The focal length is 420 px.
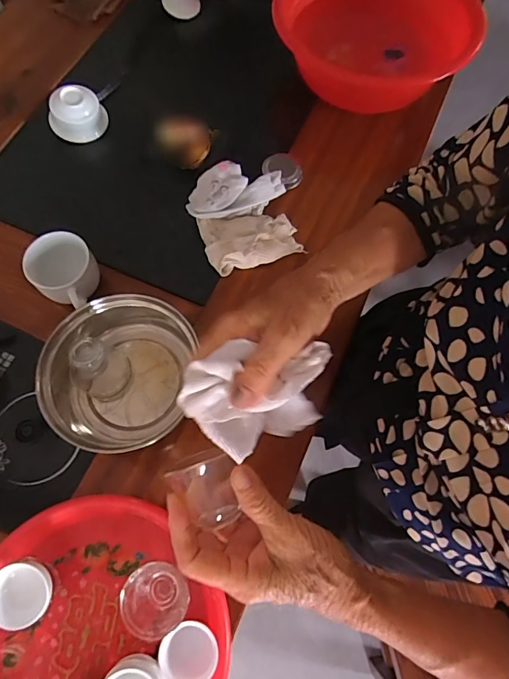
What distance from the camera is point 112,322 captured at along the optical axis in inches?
19.50

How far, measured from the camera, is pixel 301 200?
0.605 m

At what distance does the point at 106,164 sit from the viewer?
64.2 centimetres

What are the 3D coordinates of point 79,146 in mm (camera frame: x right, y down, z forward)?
(-269, -298, 651)

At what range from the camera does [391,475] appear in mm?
397

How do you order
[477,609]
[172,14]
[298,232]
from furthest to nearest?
[172,14]
[298,232]
[477,609]

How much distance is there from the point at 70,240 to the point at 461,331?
1.438 feet

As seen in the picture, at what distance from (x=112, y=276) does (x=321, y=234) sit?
29.0cm

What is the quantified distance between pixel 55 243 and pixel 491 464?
492mm

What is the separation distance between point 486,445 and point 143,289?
1.387 feet

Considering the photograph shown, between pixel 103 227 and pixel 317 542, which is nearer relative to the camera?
pixel 317 542

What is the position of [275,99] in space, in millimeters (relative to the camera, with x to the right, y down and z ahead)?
(33, -381, 667)

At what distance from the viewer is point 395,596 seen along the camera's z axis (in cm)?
28.3

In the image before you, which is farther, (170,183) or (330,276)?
(170,183)

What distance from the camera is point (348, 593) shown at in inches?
10.61

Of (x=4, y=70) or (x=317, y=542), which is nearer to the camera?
(x=317, y=542)

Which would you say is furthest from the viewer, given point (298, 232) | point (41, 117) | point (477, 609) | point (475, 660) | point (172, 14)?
point (172, 14)

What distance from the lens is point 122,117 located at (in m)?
0.675

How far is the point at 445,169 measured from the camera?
0.344 metres

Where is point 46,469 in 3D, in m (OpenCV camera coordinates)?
(-0.235, 0.147, 0.482)

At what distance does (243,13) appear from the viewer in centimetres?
78.6

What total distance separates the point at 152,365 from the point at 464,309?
1.087 feet

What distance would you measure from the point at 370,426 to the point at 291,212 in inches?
12.81
